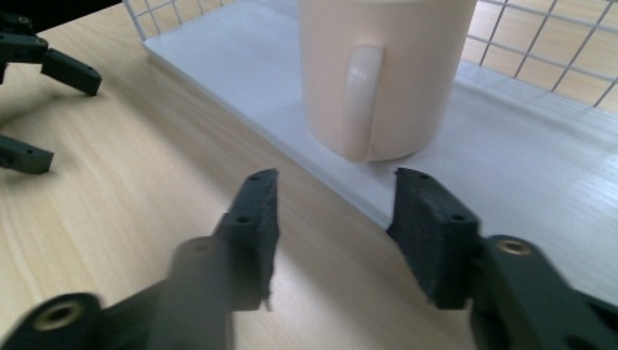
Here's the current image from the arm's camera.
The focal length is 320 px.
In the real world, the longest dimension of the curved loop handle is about 0.05 m.
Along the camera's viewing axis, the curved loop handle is 0.13 m out.
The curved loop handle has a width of 0.01 m.
